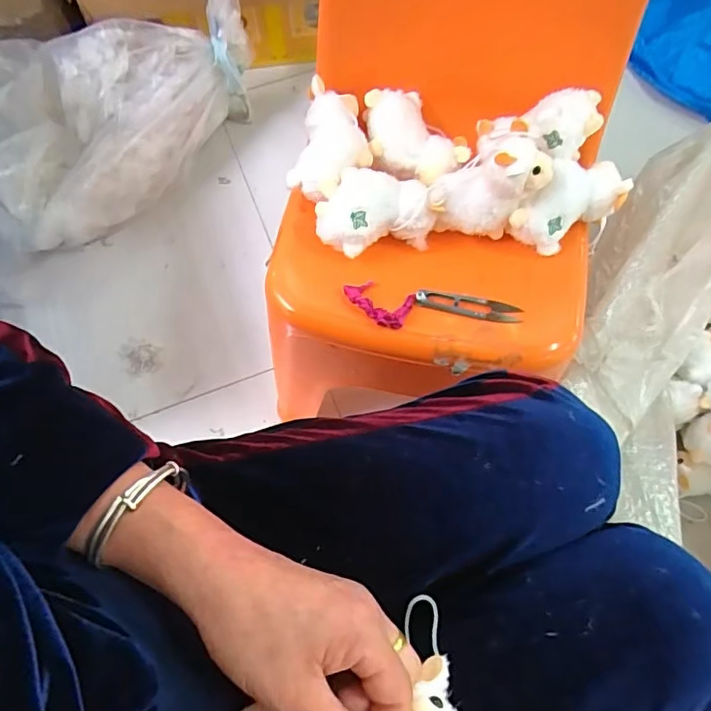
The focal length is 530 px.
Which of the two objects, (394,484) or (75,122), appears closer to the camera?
(394,484)

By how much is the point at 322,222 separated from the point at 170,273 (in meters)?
0.471

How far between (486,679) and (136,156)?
877mm

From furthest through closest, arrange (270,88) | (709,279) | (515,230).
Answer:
1. (270,88)
2. (709,279)
3. (515,230)

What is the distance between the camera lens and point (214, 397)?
0.846 m

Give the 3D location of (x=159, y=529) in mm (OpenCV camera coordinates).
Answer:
(-100, 89, 271)

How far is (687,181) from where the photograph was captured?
0.657m

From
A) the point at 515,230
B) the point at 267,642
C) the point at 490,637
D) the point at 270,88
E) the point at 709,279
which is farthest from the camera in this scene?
the point at 270,88

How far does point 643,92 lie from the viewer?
1.056 m

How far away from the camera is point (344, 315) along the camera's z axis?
0.524m

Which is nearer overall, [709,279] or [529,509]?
[529,509]

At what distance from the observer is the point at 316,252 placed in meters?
0.556

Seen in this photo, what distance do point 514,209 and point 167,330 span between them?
58.7cm

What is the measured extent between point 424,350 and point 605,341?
0.237 meters

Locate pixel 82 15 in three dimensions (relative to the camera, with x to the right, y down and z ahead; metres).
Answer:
(-0.483, -0.600, 0.938)

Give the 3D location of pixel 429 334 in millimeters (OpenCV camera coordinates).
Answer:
(71, -20, 511)

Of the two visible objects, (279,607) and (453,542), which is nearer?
(279,607)

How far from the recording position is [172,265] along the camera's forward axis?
0.913m

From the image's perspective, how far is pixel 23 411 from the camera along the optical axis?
29.5 cm

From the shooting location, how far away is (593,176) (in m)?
0.530

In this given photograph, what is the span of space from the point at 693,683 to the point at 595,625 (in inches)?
2.12

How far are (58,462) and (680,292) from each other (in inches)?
25.34

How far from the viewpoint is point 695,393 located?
2.241 ft
